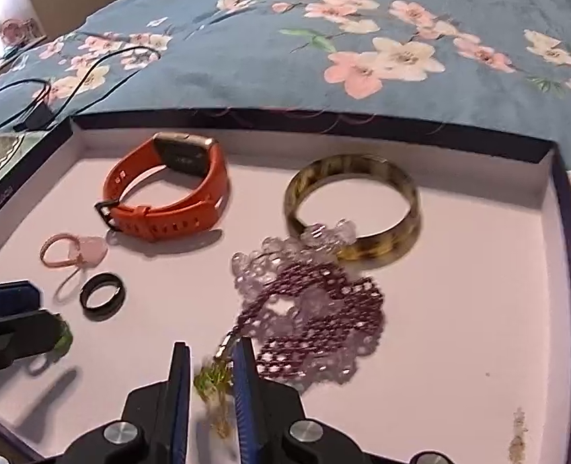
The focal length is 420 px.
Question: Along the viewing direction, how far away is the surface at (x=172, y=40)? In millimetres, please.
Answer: 767 mm.

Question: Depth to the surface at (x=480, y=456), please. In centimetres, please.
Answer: 10.8 cm.

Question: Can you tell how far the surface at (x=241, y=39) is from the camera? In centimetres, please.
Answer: 48.8 cm.

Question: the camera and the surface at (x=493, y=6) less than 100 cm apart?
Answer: Yep.

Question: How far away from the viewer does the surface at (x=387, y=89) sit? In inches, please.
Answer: 15.3 in.

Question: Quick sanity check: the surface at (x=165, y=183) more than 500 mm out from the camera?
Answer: Nope.

